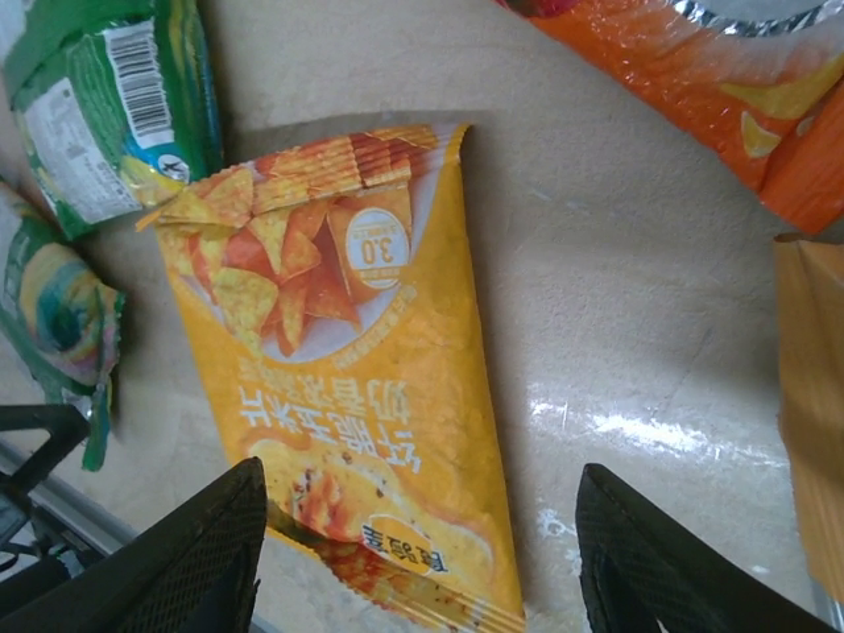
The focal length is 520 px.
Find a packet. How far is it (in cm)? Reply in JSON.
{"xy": [356, 383], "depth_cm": 14.5}
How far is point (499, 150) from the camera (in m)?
0.12
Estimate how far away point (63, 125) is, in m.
0.19
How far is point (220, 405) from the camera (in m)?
0.20
